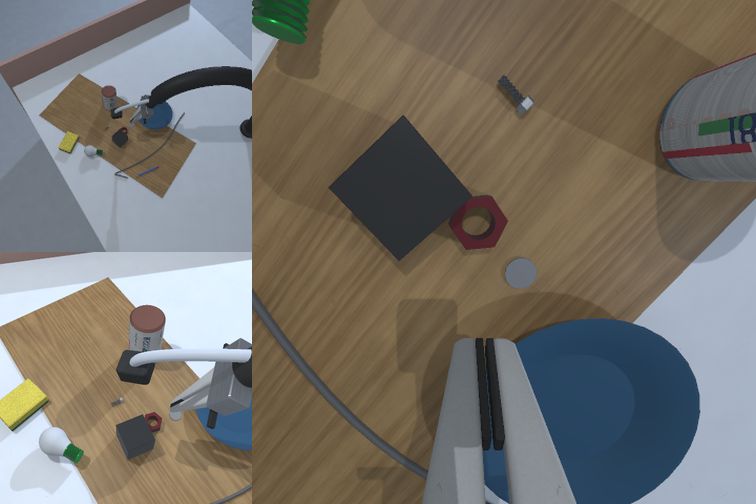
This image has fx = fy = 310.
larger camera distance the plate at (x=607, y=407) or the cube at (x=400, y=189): The plate
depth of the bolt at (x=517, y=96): 19.3 centimeters
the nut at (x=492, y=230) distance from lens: 20.3 centimeters
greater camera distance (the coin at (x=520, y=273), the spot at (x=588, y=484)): The spot at (x=588, y=484)
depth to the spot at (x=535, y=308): 23.8 centimeters
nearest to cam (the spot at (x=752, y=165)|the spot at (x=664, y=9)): The spot at (x=752, y=165)
